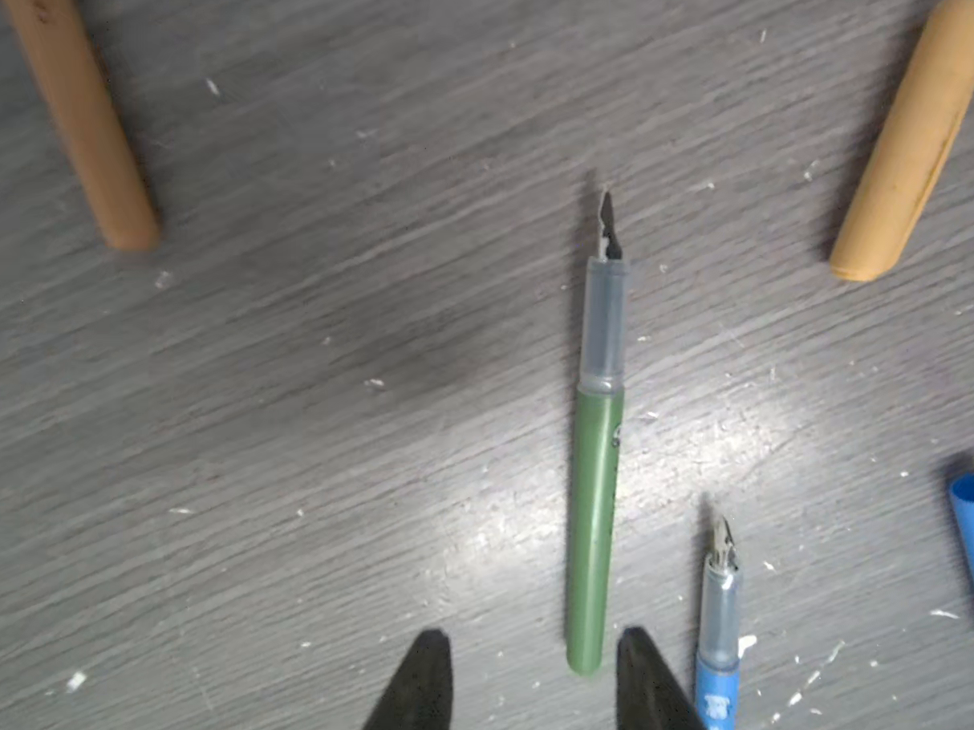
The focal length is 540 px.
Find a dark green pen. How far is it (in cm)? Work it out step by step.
Pixel: (594, 513)
Edges: (576, 674), (614, 217)
Size in pixels = √((614 - 576)² + (674 - 217)²) = 459 px
Actual size ≈ 12.0 cm
Distance = focal length · actual size / size in pixels = 540 · 12.0 / 459 = 14.1 cm
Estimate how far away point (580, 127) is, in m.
0.124
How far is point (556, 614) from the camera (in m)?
0.158
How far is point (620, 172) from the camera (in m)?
0.128
